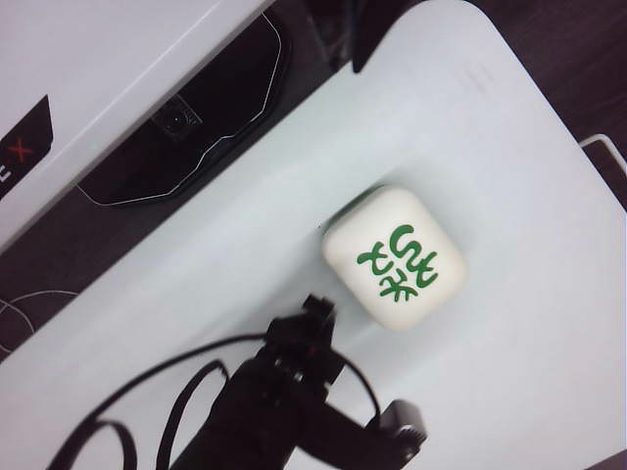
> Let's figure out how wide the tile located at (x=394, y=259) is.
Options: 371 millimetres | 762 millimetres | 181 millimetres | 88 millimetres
88 millimetres
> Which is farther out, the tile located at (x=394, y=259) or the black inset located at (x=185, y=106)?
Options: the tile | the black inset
the black inset
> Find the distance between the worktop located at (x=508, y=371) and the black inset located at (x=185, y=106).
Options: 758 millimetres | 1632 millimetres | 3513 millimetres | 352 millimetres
758 millimetres
